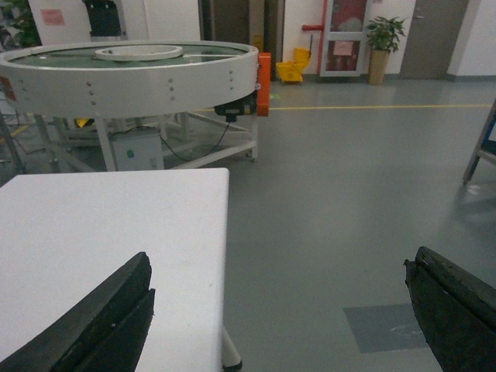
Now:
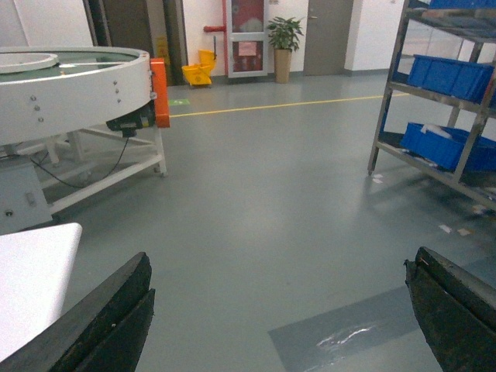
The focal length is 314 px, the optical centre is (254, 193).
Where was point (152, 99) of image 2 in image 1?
[256, 89]
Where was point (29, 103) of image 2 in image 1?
[166, 84]
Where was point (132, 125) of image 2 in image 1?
[235, 112]
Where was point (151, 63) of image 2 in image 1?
[259, 56]
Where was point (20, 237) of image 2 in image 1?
[189, 173]
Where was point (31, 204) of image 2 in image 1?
[153, 168]
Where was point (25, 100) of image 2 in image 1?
[165, 81]
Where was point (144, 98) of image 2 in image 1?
[250, 87]
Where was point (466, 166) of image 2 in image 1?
out of view
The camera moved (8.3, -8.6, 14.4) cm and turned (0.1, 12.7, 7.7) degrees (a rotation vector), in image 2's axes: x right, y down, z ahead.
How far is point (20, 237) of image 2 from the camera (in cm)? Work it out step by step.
Match in image 1: (189, 173)
Lens distortion: small
With the camera's turn undone = (189, 173) rotated by (-0.1, -12.7, -7.7) degrees = (110, 187)
Disparity in x = 110 - 20 = 90 px
Pixels from centre = 110 - 254 = -144 px
Depth = (focal length * move right - pixels from centre * move ahead) / disparity = (314 * 8.3 - (-144) * 14.4) / 90 = (2606.2 - (-2073.6)) / 90 = 4679.8 / 90 = 52.0 cm
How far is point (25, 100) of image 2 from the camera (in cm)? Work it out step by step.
Match in image 1: (165, 81)
Lens distortion: small
With the camera's turn undone = (165, 81) rotated by (-0.1, -12.7, -7.7) degrees = (67, 90)
Disparity in x = 67 - 25 = 42 px
Pixels from centre = 67 - 254 = -187 px
Depth = (focal length * move right - pixels from centre * move ahead) / disparity = (314 * 8.3 - (-187) * 14.4) / 42 = (2606.2 - (-2692.8)) / 42 = 5299 / 42 = 126.2 cm
